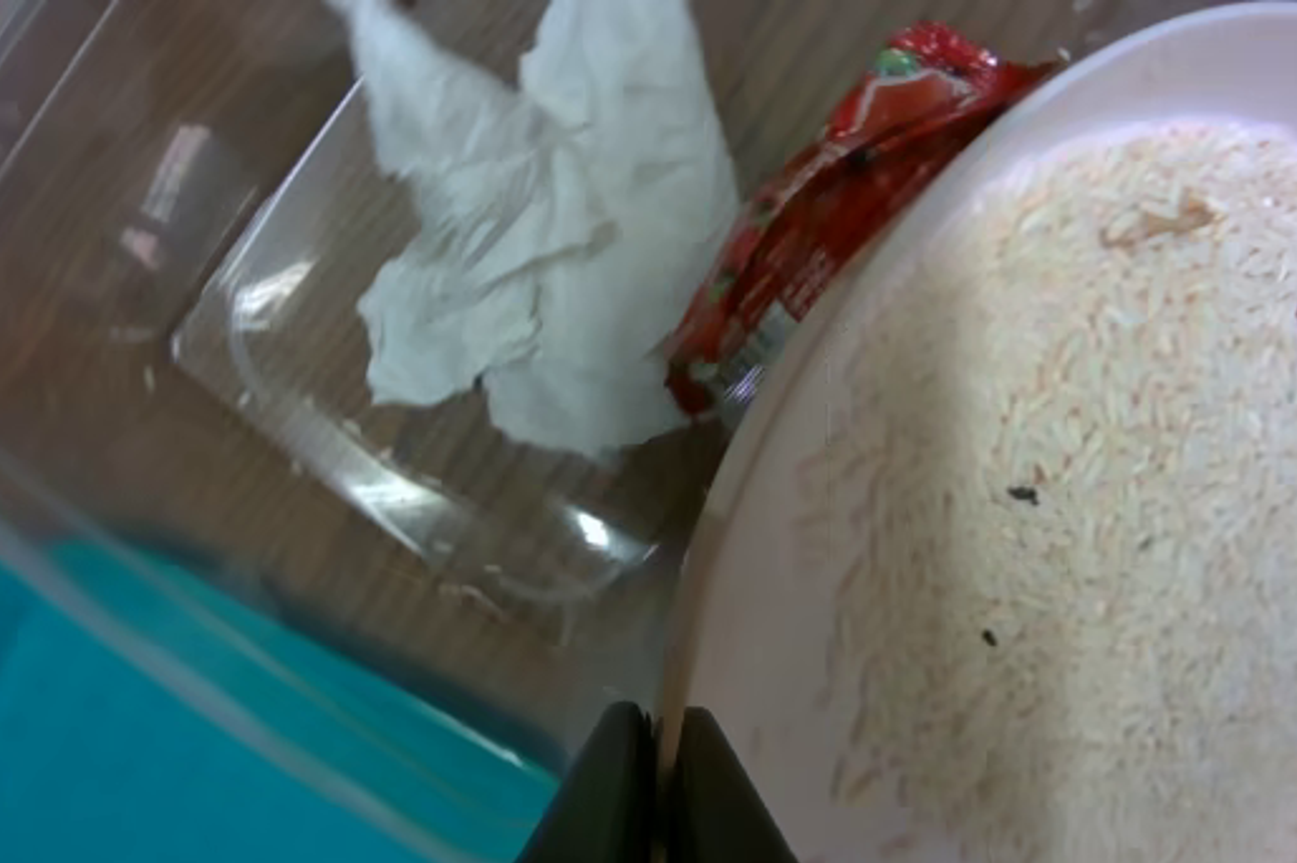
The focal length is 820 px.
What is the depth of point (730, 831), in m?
0.064
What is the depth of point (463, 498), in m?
0.256
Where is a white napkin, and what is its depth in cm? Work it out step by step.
Position in the image: (571, 177)
Endpoints: (529, 55), (567, 449)
Size in the image = sqrt((567 - 529)^2 + (449 - 55)^2) = 396 px
Actual size ≈ 11.1 cm
Depth = focal length * actual size / size in the image = 820 * 11.1 / 396 = 23.0 cm
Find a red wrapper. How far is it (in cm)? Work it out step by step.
Position in the image: (934, 89)
Endpoints: (669, 385), (977, 48)
Size in the image = sqrt((977 - 669)^2 + (385 - 48)^2) = 457 px
Actual size ≈ 12.9 cm
Depth = focal length * actual size / size in the image = 820 * 12.9 / 457 = 23.1 cm
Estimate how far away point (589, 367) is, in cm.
23.3
